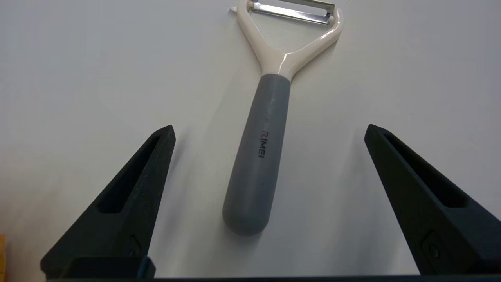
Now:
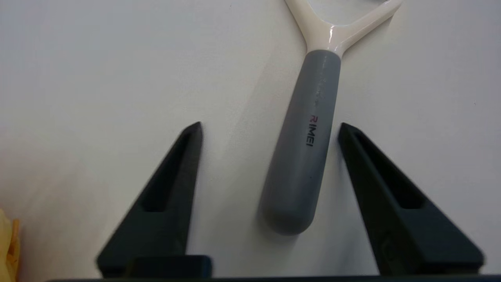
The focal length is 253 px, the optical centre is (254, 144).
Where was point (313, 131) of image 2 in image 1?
[264, 145]
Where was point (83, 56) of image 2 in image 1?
[65, 86]
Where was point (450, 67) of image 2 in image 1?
[385, 84]
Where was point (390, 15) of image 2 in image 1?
[334, 40]
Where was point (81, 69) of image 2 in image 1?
[64, 98]
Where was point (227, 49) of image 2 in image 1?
[193, 76]
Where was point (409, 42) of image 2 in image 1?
[350, 64]
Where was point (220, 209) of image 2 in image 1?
[189, 216]
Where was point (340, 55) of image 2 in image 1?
[289, 78]
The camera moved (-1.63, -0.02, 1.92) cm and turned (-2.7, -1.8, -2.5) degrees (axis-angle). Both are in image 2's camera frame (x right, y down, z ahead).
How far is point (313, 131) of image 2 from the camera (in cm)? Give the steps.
Match in image 1: (264, 145)
Lens distortion: small
Without the rotation = (264, 145) rotated by (2.7, 1.8, 2.5) degrees = (272, 134)
Shift in x = 272 - 313 = -41 px
Pixels from centre = 272 - 254 = 18 px
Depth = (focal length · move right - pixels from centre · move ahead) / shift = (253 · (-1.63) - 18 · 1.92) / (-41) = (-412.39 - 34.56) / (-41) = -446.95 / (-41) = 10.9 cm
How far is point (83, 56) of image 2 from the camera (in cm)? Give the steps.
Match in image 1: (65, 86)
Lens distortion: small
Without the rotation = (65, 86) rotated by (2.7, 1.8, 2.5) degrees = (78, 67)
Shift in y = 67 - 56 = 11 px
Pixels from centre = 67 - 144 = -77 px
Depth = (focal length · move down - pixels from centre · move ahead) / shift = (253 · (-0.02) - (-77) · 1.92) / 11 = (-5.06 - (-147.84)) / 11 = 142.78 / 11 = 13.0 cm
